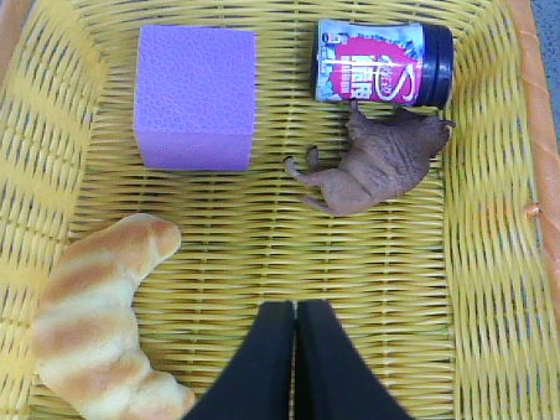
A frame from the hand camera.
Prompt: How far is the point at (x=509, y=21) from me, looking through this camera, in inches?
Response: 13.5

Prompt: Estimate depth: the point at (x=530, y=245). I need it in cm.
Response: 29.9

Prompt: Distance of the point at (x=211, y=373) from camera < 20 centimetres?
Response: nope

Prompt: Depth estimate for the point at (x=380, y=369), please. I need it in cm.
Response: 32.4

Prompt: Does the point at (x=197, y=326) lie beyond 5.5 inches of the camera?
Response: yep

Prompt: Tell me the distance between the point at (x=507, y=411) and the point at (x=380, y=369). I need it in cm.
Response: 6.5

